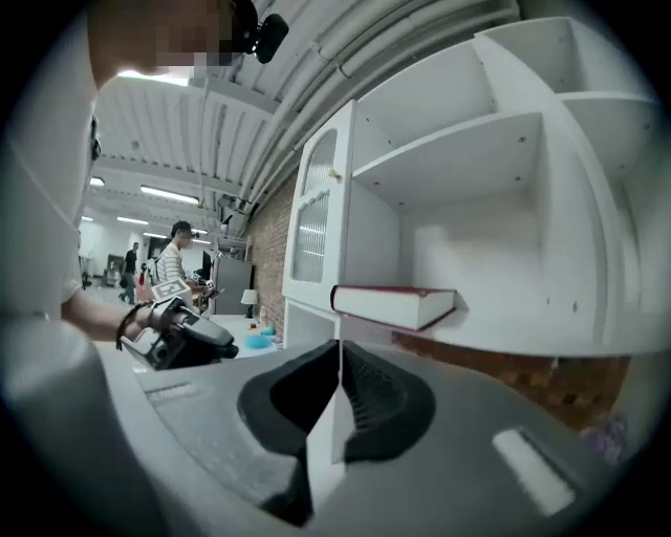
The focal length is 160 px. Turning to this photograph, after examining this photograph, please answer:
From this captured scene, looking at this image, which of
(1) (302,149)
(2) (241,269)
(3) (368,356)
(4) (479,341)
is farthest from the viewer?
(2) (241,269)

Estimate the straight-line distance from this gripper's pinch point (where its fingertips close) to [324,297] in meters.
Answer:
0.244

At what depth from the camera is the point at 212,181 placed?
2171 mm

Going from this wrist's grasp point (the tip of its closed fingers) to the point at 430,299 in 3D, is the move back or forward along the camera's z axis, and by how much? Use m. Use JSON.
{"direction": "forward", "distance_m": 0.095}

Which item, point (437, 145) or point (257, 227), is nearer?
point (437, 145)

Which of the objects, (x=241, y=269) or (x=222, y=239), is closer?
(x=241, y=269)

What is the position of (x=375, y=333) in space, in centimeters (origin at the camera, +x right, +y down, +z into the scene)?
(9.8, 18.7, 40.4)

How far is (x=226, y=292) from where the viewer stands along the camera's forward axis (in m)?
1.957

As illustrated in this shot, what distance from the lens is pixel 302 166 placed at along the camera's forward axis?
0.563 meters

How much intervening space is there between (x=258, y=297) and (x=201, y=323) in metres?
2.025

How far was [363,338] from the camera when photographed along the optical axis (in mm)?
370

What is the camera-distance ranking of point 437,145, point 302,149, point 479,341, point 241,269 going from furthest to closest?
point 241,269, point 302,149, point 437,145, point 479,341

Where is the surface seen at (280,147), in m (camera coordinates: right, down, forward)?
(-0.567, -1.115, 1.266)

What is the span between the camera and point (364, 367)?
7.9 centimetres

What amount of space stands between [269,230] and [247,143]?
119.5 cm

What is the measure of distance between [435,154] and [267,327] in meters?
1.732

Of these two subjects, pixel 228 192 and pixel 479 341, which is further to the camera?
pixel 228 192

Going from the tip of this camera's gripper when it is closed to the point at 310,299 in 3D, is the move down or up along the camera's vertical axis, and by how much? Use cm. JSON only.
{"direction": "down", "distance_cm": 3.7}

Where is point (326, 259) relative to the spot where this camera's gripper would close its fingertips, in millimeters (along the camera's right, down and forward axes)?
(-23, -63, 250)

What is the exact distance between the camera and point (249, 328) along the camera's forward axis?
146.7 centimetres

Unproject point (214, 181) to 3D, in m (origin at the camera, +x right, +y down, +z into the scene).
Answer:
(-2.225, -1.455, 2.198)

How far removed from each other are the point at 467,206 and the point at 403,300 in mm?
365

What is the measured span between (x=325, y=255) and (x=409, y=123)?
554mm

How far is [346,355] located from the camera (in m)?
0.096

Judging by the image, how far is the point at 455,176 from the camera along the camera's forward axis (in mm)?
282

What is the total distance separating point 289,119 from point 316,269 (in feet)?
5.111

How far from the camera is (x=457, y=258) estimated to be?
363 millimetres
